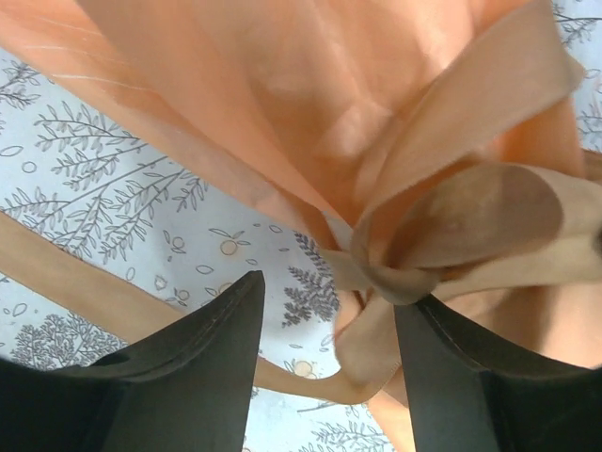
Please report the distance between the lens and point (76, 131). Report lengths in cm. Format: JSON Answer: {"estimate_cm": 21.4}
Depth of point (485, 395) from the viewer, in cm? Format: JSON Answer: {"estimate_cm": 5.9}
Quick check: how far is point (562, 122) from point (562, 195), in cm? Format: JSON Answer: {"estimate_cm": 2.4}
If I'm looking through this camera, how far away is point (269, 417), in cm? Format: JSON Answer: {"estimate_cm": 22.9}
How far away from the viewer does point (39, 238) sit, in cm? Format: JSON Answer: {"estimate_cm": 21.9}
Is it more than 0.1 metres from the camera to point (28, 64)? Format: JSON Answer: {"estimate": true}
